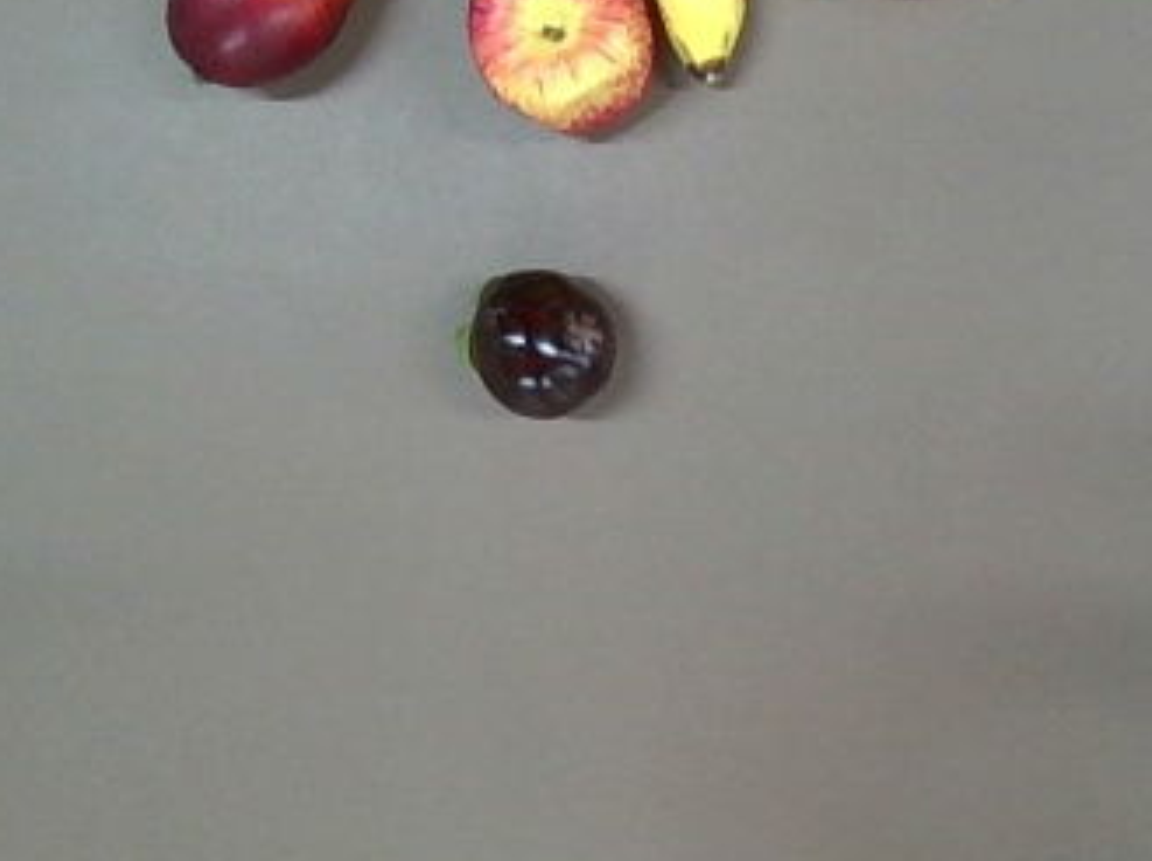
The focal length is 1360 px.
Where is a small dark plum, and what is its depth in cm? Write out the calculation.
Position in the image: (540, 337)
Opposite edges: (467, 344), (614, 344)
Size in pixels = 614 − 467 = 147 px
True size ≈ 5.9 cm
Distance from the camera = focal length × true size / size in pixels = 1360 × 5.9 / 147 = 54.6 cm
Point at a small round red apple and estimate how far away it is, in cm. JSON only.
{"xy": [558, 12], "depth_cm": 51.2}
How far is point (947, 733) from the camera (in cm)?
61.3
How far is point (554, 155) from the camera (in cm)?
58.4
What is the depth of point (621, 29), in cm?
51.5
